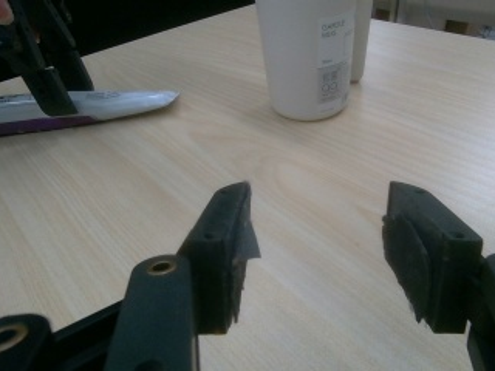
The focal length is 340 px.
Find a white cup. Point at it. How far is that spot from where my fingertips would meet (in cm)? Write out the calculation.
Where the fingertips would meet: at (315, 205), depth ≈ 11.2 cm
White cup: at (307, 27), depth ≈ 22.5 cm
Forward = object depth - fingertip depth = 22.5 - 11.2 = 11.3 cm
Right of the fingertips ≈ 0.3 cm
Down from the fingertips ≈ -11.3 cm
Distance = √(forward² + right² + down²) = √(11.3² + 0.3² + (-11.3)²) = 16.0 cm
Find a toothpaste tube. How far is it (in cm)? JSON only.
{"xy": [8, 115], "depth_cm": 27.7}
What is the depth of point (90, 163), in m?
0.257
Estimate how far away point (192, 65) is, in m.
0.389
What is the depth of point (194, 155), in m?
0.255
